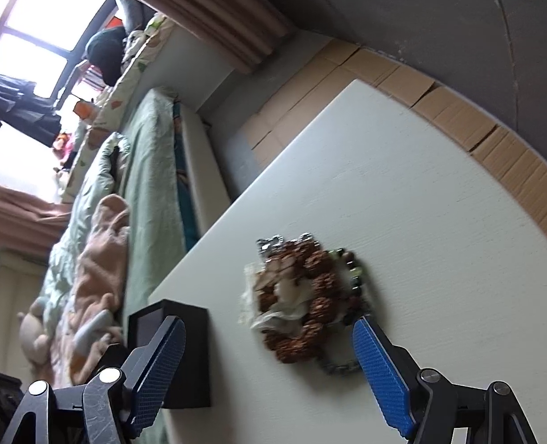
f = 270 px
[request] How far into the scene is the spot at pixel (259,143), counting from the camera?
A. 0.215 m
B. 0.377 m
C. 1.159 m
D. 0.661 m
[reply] C.
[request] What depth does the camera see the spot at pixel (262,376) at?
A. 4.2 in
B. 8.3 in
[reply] B.
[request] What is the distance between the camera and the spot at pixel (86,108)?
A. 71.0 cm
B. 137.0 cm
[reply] B.
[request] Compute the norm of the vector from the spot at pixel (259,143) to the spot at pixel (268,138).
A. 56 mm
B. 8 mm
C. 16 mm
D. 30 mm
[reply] A.
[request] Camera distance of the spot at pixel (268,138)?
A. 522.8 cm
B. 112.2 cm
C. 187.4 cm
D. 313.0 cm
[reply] B.
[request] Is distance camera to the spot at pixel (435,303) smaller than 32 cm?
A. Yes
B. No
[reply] A.
